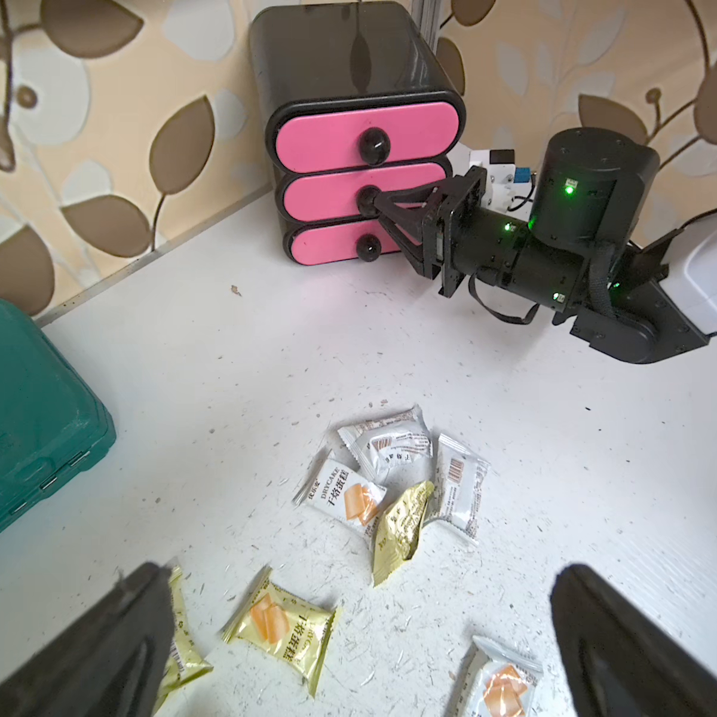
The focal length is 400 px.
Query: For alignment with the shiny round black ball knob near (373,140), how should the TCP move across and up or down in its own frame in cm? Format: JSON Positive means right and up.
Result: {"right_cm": 0.8, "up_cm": 8.8}
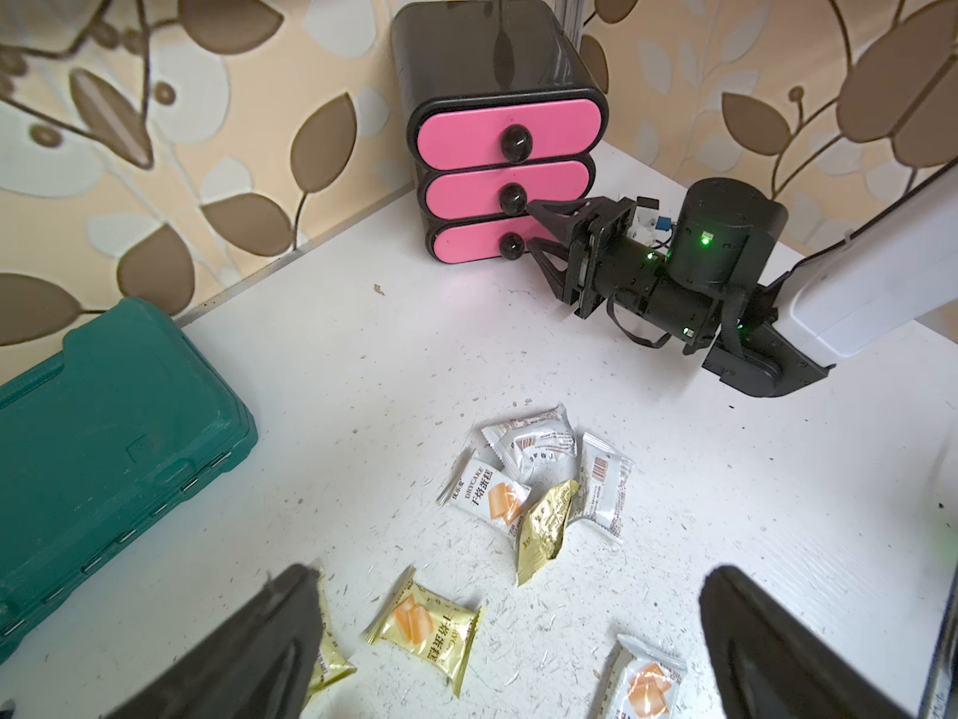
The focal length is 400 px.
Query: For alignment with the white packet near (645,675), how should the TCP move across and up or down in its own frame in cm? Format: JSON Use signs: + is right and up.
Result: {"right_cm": 9.9, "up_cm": -24.7}
